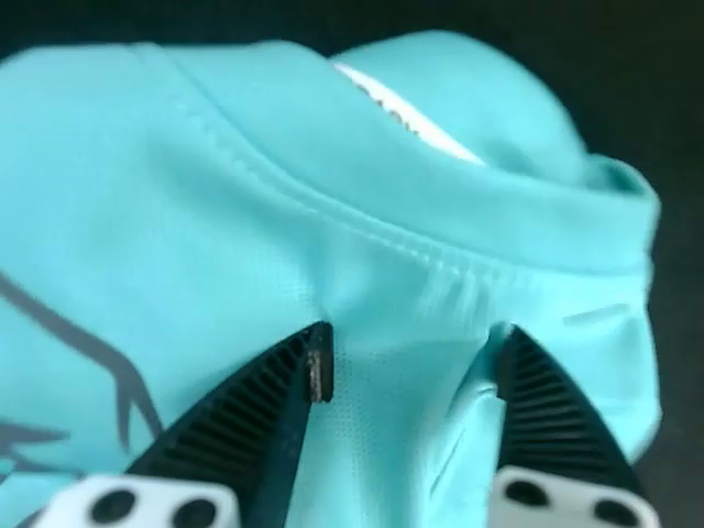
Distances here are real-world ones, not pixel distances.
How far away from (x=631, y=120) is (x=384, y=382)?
0.09 m

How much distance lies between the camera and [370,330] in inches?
5.04

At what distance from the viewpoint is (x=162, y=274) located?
0.12 meters

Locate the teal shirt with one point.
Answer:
(220,220)

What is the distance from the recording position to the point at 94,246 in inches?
4.76

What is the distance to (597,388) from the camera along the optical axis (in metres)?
0.13

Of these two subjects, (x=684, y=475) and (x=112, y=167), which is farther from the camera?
(x=684, y=475)

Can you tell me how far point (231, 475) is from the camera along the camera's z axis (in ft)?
0.28

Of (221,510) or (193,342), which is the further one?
(193,342)

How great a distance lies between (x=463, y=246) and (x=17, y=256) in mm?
108

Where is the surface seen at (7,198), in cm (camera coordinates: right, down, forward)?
(-8.3, -1.5, 11.6)

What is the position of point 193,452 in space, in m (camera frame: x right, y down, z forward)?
(-0.030, 0.033, 0.088)

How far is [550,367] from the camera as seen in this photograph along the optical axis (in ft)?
0.34

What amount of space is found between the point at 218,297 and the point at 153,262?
18mm

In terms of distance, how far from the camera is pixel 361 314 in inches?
5.00

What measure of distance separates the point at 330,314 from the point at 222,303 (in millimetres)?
27

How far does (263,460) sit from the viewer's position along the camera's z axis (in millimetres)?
89
